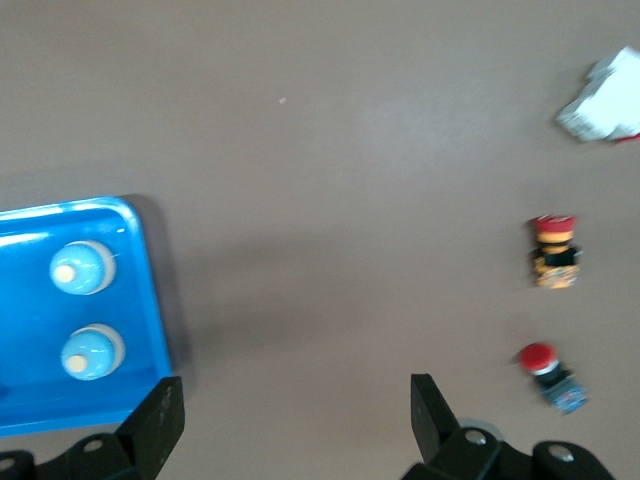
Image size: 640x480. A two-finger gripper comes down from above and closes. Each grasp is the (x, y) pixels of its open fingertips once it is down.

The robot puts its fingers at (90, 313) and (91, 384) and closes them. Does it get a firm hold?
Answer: Yes

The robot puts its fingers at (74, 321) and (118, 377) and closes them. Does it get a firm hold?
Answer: Yes

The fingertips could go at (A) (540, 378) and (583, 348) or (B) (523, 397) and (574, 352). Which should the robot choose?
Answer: B

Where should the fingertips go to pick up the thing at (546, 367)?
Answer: [[526, 387], [570, 359]]

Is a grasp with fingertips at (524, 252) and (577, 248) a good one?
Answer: Yes

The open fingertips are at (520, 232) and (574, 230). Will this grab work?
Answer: Yes

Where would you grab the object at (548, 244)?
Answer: [[521, 244], [580, 246]]

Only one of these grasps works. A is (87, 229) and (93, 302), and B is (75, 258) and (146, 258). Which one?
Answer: A

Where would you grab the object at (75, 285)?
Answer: [[73, 232], [100, 299]]

